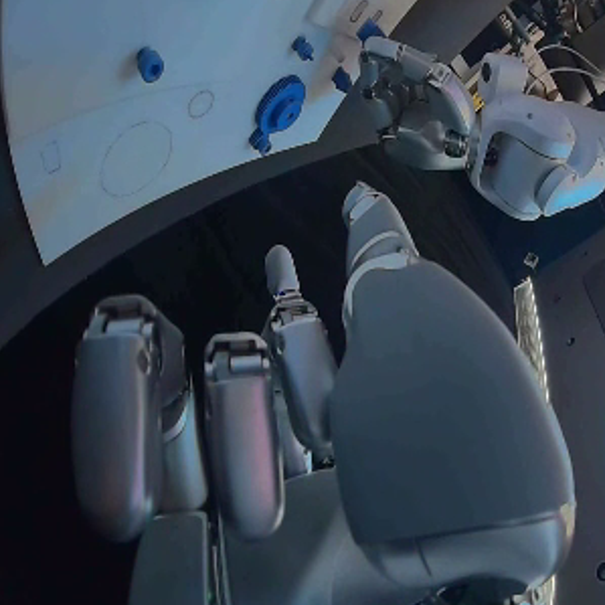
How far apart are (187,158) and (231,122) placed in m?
0.050

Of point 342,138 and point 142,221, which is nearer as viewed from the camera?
point 142,221

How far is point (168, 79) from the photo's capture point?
6.00 inches

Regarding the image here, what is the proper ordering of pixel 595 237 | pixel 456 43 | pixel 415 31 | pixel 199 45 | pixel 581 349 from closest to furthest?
pixel 199 45
pixel 415 31
pixel 456 43
pixel 581 349
pixel 595 237

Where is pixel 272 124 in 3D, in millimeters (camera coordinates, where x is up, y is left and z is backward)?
(150, 37, -270)

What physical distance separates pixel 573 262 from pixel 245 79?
9.309 feet

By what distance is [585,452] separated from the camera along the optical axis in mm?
811

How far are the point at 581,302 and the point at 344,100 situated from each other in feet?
7.399

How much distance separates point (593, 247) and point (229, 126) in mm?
2899

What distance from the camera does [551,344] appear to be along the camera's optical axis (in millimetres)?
1425

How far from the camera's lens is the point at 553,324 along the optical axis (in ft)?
4.959

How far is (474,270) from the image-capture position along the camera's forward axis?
1.902 m

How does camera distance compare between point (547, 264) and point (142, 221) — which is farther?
point (547, 264)

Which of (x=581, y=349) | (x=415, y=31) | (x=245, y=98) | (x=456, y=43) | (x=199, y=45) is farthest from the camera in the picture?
(x=581, y=349)

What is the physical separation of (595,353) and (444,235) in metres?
1.261

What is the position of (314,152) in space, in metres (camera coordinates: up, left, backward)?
(0.219, -0.017, -0.475)

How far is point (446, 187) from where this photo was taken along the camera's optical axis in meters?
2.029

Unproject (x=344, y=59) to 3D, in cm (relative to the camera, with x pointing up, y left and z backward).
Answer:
(23.2, -4.1, -27.6)

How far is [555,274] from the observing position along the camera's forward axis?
1.791 metres

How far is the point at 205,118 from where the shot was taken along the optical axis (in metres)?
0.212

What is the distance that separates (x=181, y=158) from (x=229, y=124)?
53 mm

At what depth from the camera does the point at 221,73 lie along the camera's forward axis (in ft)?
0.603

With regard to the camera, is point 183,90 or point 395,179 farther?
point 395,179
